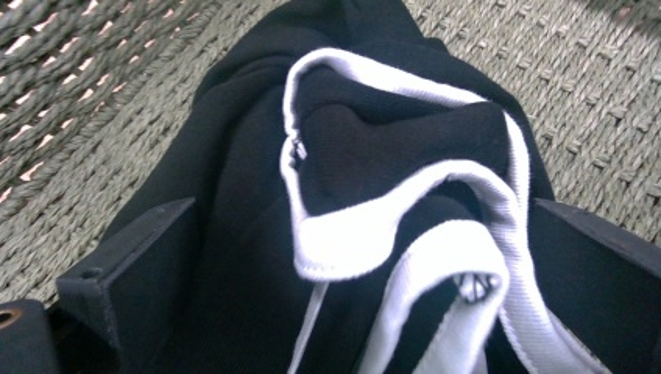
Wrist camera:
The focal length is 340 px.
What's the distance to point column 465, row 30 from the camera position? 158 millimetres
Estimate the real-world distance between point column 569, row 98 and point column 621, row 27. 47 millimetres
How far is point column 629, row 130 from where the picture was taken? 141 millimetres
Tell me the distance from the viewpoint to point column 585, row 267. 68 millimetres
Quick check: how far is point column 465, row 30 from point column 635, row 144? 86 millimetres
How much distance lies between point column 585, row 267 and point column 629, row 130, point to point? 110 millimetres
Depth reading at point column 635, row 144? 139 millimetres
